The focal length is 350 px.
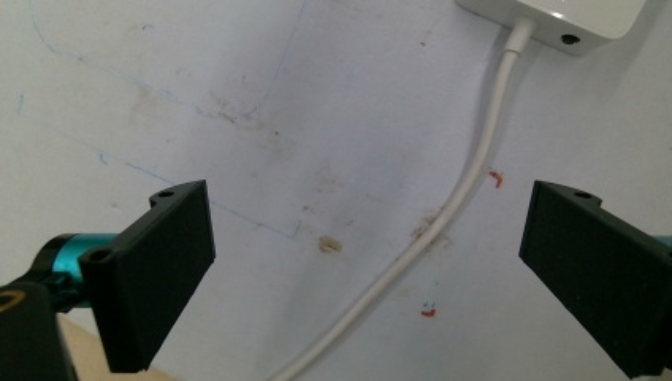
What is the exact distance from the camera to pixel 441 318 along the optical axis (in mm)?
226

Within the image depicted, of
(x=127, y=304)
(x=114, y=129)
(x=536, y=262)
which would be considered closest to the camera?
(x=127, y=304)

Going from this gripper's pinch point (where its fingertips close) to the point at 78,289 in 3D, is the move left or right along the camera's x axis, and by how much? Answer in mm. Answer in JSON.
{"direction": "left", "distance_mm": 61}

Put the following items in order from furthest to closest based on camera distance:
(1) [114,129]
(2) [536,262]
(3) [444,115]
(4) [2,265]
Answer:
(4) [2,265] → (1) [114,129] → (3) [444,115] → (2) [536,262]

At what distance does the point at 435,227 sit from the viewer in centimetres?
21.5

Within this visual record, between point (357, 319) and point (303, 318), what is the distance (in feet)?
0.120

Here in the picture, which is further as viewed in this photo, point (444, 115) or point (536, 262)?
point (444, 115)

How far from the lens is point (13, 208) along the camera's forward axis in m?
0.245

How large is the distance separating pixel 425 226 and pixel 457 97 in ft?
0.267

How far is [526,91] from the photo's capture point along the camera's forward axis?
20.4 cm

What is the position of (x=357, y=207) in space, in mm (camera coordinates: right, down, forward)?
(14, 11, 222)

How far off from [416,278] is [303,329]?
8.4 centimetres

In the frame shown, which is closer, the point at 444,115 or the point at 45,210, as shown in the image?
the point at 444,115

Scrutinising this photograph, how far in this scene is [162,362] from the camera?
0.814 ft

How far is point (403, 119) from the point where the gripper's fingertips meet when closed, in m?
0.116

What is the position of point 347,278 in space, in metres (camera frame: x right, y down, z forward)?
(0.008, 0.058, 0.228)

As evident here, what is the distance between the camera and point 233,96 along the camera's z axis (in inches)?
8.68

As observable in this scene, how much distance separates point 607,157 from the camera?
0.205 metres

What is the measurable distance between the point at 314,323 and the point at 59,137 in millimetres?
217

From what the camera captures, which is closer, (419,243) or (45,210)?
(419,243)

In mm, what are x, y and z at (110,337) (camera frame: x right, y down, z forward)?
(-43, 28, 65)

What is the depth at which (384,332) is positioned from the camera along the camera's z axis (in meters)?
0.230

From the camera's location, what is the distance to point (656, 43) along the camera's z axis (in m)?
0.195

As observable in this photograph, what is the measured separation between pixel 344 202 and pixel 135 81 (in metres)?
0.159

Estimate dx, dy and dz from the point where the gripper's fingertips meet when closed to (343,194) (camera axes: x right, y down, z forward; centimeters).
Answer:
(-0.5, -0.5, 10.8)

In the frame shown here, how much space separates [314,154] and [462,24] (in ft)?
0.386

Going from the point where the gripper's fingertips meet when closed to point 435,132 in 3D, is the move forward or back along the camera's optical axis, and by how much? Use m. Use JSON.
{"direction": "forward", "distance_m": 0.098}
